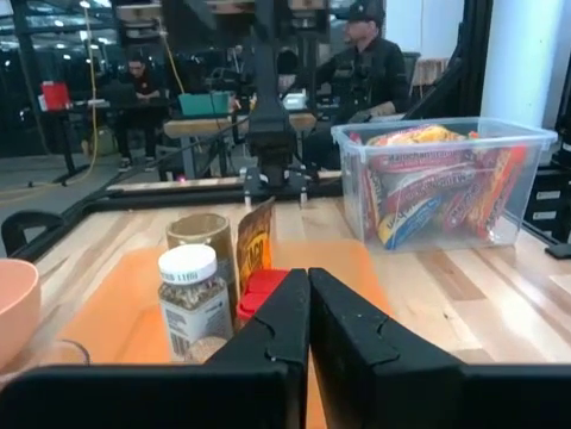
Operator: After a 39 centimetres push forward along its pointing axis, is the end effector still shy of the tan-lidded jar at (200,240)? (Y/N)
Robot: N
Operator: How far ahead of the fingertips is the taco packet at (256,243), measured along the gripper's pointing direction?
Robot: 23.4 centimetres
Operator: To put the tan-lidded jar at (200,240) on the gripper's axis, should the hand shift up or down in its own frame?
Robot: Down
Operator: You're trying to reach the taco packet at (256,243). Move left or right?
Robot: Left
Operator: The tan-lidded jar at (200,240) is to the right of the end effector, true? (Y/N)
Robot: N
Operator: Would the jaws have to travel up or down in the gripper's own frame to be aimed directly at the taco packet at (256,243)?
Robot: Down
